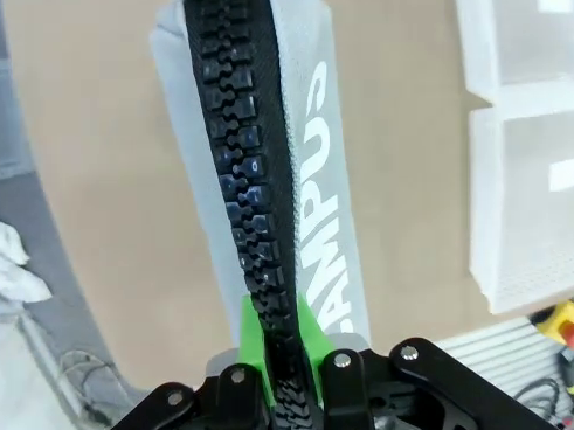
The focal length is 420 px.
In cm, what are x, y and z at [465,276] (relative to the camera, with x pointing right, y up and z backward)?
(21.4, -7.5, -47.6)

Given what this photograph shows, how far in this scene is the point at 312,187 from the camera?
0.170m

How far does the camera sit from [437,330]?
19.86 inches

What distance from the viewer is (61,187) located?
1.277 feet

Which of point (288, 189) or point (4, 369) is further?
point (4, 369)

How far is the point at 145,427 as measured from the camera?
9.7 centimetres

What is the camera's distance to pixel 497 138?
33.2 centimetres

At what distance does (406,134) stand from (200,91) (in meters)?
0.325

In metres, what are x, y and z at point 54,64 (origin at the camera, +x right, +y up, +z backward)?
(-0.218, 0.140, -0.340)

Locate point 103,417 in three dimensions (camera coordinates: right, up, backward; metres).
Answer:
(-0.831, -0.942, -1.674)

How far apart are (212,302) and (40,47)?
0.320m

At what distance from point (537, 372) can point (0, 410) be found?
1618mm

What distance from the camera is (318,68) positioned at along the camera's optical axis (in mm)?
147

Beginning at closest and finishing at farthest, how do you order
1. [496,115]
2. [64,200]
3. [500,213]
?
[496,115], [500,213], [64,200]

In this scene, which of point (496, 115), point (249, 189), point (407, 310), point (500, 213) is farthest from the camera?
point (407, 310)

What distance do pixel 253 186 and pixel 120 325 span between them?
1.377ft

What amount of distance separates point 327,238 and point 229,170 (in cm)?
8.2

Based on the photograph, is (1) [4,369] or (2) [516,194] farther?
(1) [4,369]

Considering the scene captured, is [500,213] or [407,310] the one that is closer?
[500,213]

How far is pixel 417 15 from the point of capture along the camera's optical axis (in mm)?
354

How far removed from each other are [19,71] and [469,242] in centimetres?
51.1

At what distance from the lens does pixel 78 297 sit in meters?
1.417

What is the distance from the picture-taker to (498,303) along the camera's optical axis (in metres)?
0.415
